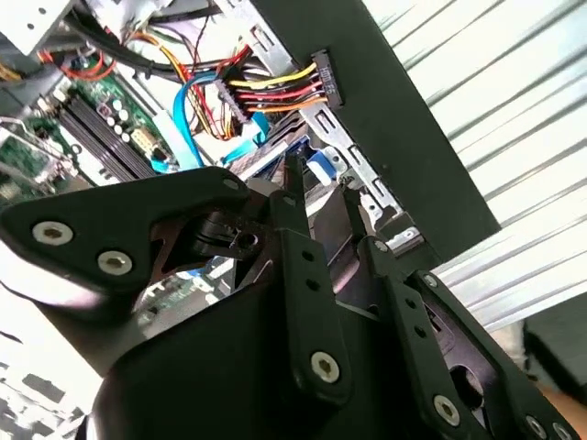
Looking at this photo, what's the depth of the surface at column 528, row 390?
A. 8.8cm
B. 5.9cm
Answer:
A. 8.8cm
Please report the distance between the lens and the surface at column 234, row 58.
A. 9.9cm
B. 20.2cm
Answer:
B. 20.2cm
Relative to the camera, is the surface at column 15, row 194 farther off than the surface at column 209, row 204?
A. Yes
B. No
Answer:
A. Yes
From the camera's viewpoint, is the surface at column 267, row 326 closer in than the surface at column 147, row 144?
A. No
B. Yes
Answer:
B. Yes
